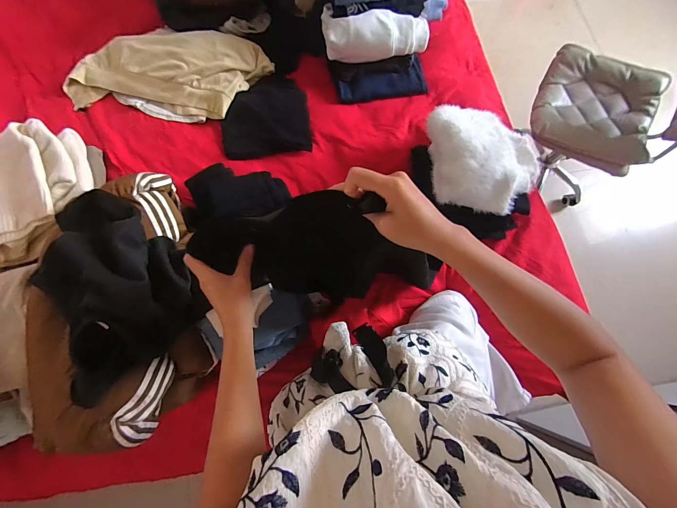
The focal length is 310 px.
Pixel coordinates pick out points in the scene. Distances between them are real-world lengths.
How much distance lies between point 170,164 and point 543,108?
124.6 centimetres

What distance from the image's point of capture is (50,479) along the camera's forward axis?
708 mm

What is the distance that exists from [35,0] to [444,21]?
1.337 m

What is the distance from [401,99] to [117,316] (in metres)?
0.942

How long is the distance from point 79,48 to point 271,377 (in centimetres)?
115.7

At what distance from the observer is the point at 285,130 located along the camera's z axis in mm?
894

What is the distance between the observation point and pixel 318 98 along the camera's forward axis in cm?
95.7

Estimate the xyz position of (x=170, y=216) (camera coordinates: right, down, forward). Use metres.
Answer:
(-0.347, -0.078, 0.639)

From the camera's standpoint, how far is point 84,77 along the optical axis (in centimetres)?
91.2

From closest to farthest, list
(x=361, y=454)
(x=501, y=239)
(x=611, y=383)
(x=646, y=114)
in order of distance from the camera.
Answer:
(x=361, y=454)
(x=611, y=383)
(x=501, y=239)
(x=646, y=114)

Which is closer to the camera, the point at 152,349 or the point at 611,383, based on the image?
the point at 611,383

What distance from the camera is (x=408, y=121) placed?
955 millimetres

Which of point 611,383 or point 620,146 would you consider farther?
point 620,146

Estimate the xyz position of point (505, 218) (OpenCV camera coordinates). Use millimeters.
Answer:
(451, -97, 837)

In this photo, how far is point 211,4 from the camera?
0.832 metres

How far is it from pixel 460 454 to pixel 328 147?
2.852 ft

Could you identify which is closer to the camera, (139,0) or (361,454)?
(361,454)

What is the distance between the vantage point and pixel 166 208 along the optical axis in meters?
0.633

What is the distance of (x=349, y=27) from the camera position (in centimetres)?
84.8

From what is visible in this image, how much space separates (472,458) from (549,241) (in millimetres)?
856

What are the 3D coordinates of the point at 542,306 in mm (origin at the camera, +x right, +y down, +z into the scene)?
(198, 51, 300)

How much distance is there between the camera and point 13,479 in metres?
0.689

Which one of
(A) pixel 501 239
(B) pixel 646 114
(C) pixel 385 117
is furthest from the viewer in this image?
(B) pixel 646 114
